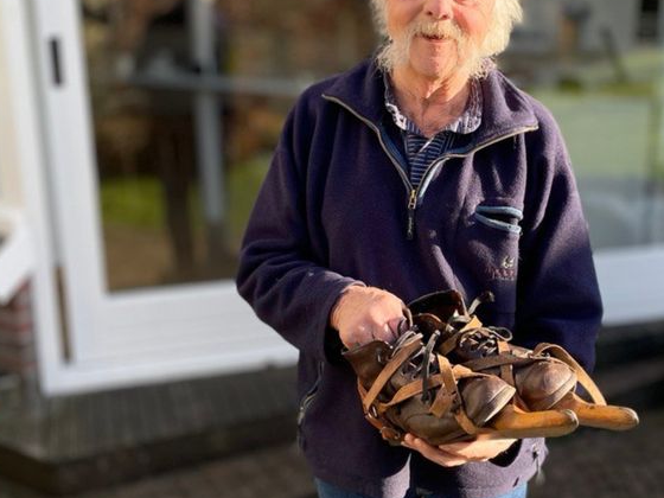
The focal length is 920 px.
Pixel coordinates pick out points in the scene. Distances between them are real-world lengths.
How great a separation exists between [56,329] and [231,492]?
920 mm

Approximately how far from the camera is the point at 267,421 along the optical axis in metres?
3.37

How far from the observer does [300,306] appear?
5.18 ft

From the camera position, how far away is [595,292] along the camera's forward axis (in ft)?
5.51

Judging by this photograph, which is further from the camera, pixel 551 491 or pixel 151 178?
pixel 151 178

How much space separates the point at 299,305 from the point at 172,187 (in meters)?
4.47

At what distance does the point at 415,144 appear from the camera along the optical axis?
163 centimetres

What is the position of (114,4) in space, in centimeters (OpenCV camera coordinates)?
(-153, -173, 658)

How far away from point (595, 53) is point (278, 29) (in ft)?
10.2

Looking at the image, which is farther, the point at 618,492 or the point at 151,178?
the point at 151,178

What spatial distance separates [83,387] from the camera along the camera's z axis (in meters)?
3.53

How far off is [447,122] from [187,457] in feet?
6.60

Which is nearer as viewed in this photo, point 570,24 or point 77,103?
point 77,103

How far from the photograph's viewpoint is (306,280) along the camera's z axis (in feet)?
5.23

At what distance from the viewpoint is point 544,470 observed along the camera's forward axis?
347 centimetres

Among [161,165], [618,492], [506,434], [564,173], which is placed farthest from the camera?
[161,165]

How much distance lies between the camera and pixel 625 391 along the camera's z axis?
12.6ft

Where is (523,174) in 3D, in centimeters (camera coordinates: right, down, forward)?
(34, -13, 161)

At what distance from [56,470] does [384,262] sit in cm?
188

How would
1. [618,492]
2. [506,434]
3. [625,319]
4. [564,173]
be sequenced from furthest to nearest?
[625,319]
[618,492]
[564,173]
[506,434]

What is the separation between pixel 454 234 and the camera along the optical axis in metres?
1.60

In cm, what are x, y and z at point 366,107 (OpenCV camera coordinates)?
(6, -25, 163)

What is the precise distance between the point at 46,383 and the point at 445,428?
2.42 m
